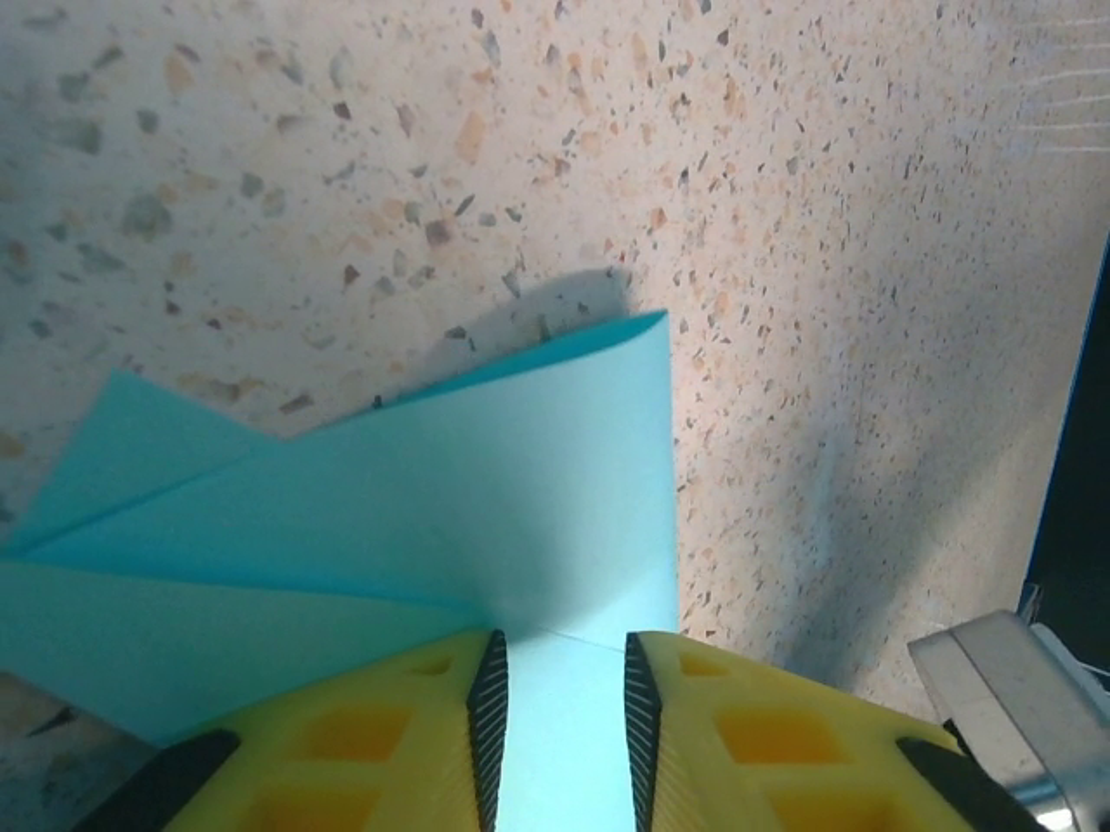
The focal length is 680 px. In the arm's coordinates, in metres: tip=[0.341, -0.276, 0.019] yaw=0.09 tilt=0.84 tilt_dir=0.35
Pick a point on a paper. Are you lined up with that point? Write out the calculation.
Paper: at (503, 498)
Going straight down, the gripper lands at: (525, 640)
Error right in the image ≈ -0.004 m
Error up in the image ≈ 0.023 m
Image right, in the arm's axes = (cos(yaw), sin(yaw)) = (cos(0.09), sin(0.09)) = (0.996, 0.090)
Image up, in the arm's axes = (-sin(yaw), cos(yaw)) = (-0.090, 0.996)
Move = error right * image right + error up * image up = -0.004 * (0.996, 0.090) + 0.023 * (-0.090, 0.996) = (-0.006, 0.023) m
Goal = tip + move = (0.341, -0.276) + (-0.006, 0.023) = (0.335, -0.253) m
Length of the move = sqrt((-0.006)^2 + 0.023^2) = 0.024 m
Lined up (within 0.02 m)? 0.024 >= 0.02, so no
